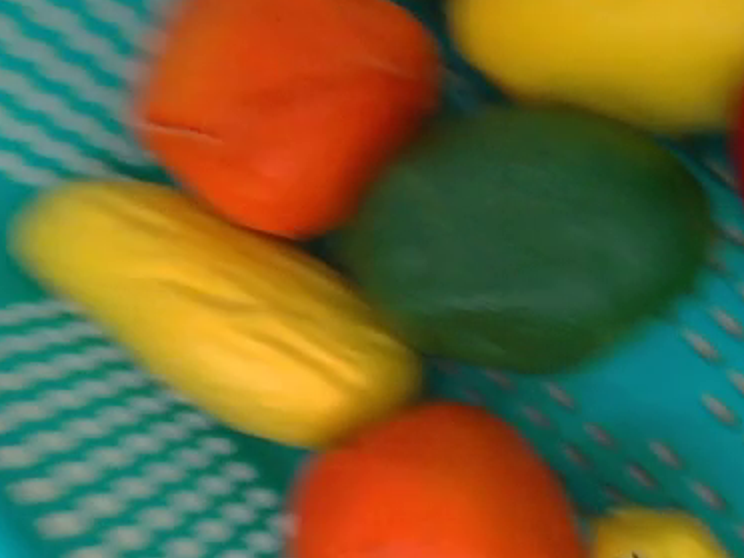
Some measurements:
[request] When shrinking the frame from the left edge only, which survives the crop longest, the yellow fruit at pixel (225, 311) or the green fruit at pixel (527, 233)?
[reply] The green fruit
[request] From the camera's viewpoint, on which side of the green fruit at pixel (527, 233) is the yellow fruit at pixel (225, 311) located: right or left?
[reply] Left
